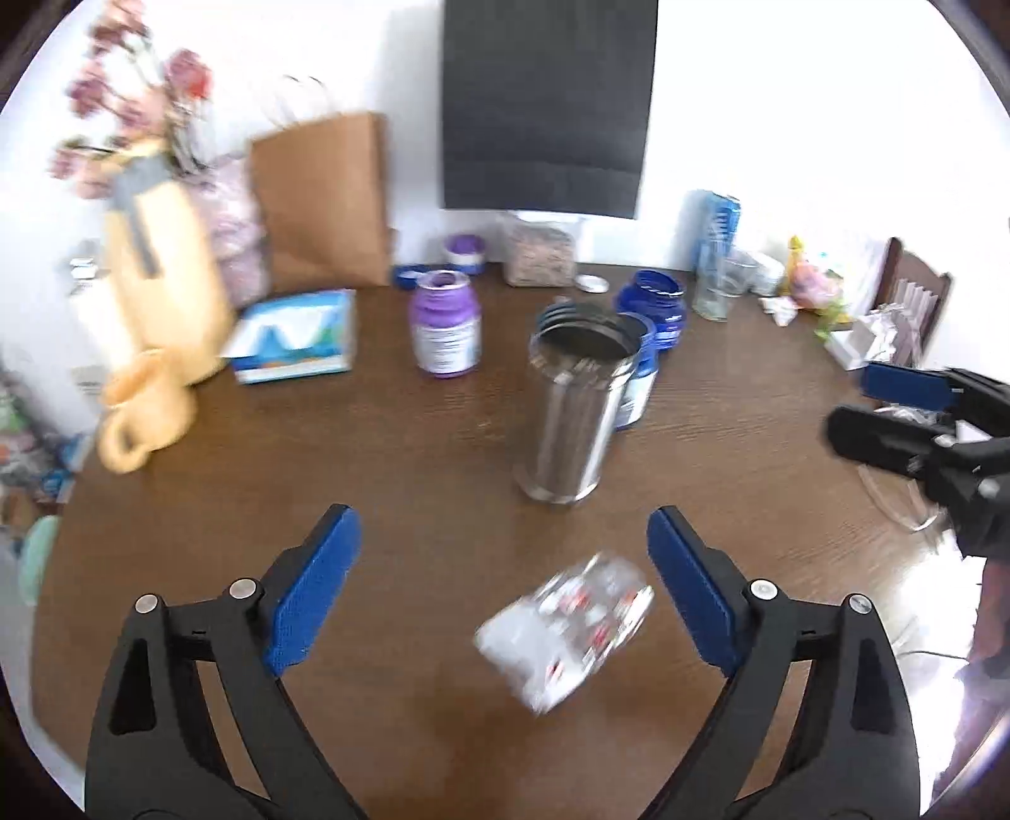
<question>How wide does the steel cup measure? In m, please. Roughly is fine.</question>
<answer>~0.06 meters</answer>
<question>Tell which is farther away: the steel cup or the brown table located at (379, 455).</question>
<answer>The brown table</answer>
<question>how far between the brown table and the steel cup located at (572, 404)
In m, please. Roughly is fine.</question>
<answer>~0.19 meters</answer>
